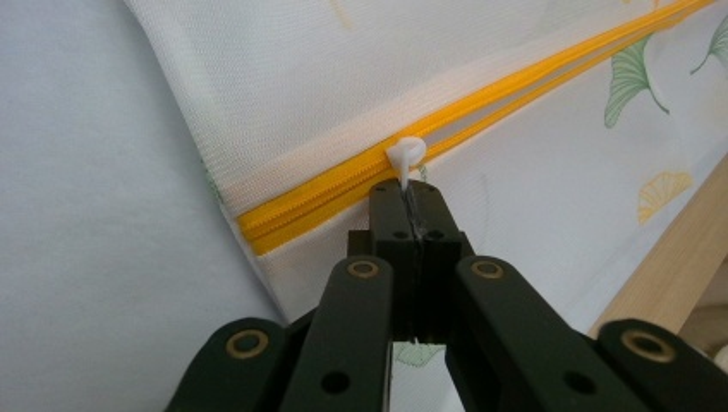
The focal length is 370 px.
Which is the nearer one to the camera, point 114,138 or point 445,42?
point 114,138

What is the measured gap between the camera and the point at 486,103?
0.165 meters

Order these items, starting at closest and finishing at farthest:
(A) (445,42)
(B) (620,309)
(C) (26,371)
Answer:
(C) (26,371)
(A) (445,42)
(B) (620,309)

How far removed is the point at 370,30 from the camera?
140mm

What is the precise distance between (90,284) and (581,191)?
208 millimetres

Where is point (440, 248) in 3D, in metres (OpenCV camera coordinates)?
(0.017, 0.009, 0.082)

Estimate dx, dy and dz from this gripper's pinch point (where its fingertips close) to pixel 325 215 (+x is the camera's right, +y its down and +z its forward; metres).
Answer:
(-0.022, 0.001, 0.002)

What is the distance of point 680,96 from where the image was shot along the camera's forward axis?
0.233m

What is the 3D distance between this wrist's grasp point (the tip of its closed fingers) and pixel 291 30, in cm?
6.8

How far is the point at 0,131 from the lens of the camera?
0.094m

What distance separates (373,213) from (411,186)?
0.082 ft

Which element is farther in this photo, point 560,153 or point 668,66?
point 668,66

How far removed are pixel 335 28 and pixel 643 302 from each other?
21.2cm

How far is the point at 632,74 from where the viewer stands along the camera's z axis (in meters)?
0.213

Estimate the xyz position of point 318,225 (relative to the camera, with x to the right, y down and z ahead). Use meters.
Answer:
(-0.014, 0.006, 0.112)

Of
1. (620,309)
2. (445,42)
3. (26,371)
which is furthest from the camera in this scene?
(620,309)

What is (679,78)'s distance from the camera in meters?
0.233

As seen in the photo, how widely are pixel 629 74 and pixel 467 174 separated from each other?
13.4 centimetres

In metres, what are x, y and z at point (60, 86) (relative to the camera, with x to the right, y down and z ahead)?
(-0.082, -0.032, 0.099)

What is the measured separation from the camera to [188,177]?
0.323 ft

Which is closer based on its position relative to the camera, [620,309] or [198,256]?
[198,256]

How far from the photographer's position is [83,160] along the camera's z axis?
10.1 cm

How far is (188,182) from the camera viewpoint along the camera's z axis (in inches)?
3.90

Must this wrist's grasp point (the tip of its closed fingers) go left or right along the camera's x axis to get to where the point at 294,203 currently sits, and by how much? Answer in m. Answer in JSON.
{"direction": "left", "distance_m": 0.029}

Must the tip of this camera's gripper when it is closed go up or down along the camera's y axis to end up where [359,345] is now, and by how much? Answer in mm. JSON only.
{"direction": "down", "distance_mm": 19}

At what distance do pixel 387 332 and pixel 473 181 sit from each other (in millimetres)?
116
